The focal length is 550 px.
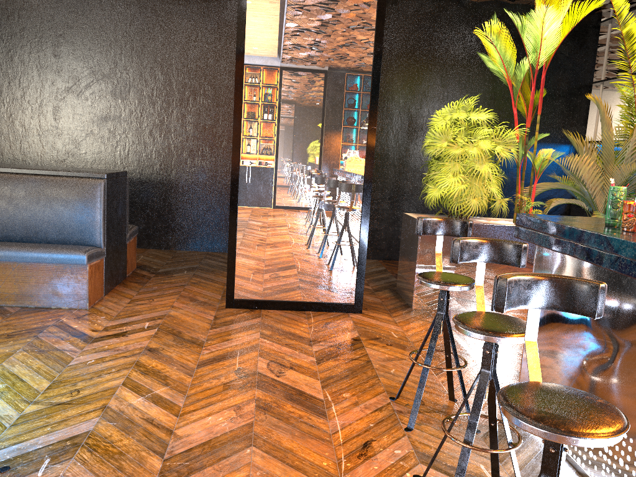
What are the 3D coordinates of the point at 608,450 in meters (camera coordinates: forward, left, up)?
(2.42, -1.28, -0.93)

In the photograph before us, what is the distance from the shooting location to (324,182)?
16.1ft

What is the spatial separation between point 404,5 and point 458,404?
19.0ft

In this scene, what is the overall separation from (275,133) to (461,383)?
2.75 meters

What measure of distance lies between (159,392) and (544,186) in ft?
15.1

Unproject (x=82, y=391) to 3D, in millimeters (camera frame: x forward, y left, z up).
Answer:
(3152, 1345, -876)

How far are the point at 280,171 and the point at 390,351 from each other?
6.04 feet

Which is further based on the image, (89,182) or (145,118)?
(145,118)

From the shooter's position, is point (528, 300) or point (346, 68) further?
point (346, 68)

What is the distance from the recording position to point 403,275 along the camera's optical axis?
580 centimetres

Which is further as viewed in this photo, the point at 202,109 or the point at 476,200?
the point at 202,109

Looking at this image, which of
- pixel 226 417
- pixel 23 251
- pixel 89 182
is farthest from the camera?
pixel 89 182

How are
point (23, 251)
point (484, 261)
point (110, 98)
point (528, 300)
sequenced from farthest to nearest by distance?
point (110, 98) → point (23, 251) → point (484, 261) → point (528, 300)

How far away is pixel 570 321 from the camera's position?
278cm

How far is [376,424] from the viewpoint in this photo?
2.98 metres

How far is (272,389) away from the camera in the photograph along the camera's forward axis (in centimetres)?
334

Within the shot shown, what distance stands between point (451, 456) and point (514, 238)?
3124mm

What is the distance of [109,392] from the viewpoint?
317 centimetres

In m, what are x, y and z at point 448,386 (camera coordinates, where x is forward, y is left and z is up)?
(3.30, -0.78, -0.88)

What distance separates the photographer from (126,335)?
4.11 metres

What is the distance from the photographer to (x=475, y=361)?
4.05 metres

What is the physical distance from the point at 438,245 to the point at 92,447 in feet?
6.94

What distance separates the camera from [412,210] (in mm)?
7822
